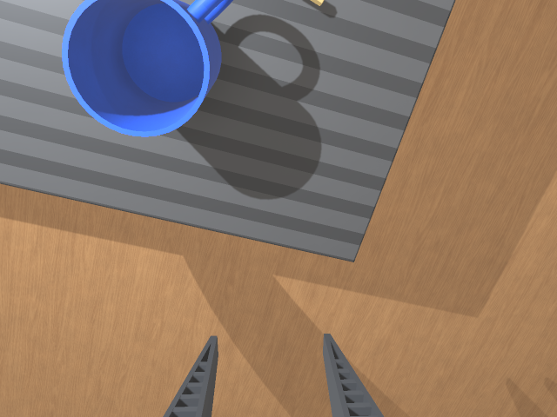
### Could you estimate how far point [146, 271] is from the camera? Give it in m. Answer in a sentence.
Point [146, 271] appears at a camera distance of 1.44 m.

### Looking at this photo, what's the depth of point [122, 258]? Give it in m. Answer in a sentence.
The camera is separated from point [122, 258] by 1.42 m.

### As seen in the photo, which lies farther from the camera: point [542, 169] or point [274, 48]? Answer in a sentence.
Given point [542, 169] and point [274, 48], the farther one from the lens is point [542, 169].

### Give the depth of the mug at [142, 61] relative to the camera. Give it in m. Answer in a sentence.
The mug at [142, 61] has a depth from the camera of 0.33 m.

